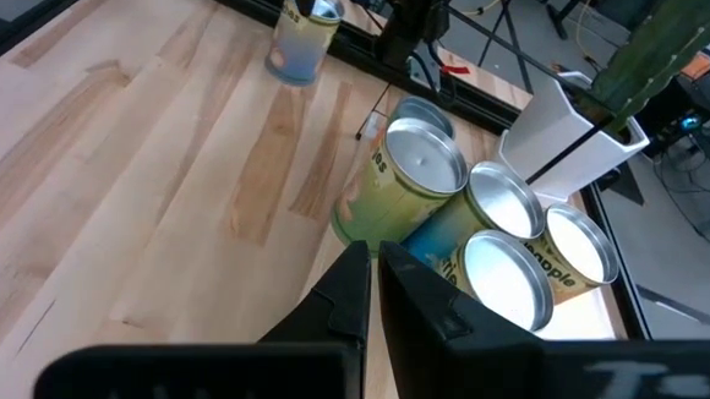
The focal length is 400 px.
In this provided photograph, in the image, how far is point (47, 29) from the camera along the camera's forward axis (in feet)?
1.232

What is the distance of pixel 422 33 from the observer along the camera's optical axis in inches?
21.07

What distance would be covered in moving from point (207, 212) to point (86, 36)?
236mm

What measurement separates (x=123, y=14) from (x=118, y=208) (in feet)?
0.847

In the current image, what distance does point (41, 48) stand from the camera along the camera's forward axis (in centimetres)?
36.1

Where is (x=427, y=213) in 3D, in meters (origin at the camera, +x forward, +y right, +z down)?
(0.288, 0.052, 0.010)

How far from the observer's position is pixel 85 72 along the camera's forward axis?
0.367 m

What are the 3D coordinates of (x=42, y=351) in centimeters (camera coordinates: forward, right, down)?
(23.8, -19.2, 9.4)

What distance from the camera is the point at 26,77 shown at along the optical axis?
1.108 ft

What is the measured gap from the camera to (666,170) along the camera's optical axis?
10.319 ft

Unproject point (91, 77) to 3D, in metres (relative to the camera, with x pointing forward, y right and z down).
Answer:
(0.367, -0.250, -0.115)

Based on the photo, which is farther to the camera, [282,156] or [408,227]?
[282,156]

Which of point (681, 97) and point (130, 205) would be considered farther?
point (681, 97)

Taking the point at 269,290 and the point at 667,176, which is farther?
the point at 667,176

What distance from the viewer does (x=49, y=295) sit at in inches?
10.07

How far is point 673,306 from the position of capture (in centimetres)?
209.4

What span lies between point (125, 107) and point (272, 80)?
0.558 feet

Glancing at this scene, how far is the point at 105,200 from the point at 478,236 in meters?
0.281

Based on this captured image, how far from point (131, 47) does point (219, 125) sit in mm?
130

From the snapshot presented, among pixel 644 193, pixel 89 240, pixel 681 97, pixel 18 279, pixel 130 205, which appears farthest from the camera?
pixel 681 97

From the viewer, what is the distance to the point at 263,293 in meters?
0.322

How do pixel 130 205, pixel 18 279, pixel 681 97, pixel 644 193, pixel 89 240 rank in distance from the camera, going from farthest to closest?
pixel 681 97
pixel 644 193
pixel 130 205
pixel 89 240
pixel 18 279

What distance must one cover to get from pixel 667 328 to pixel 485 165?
2279mm
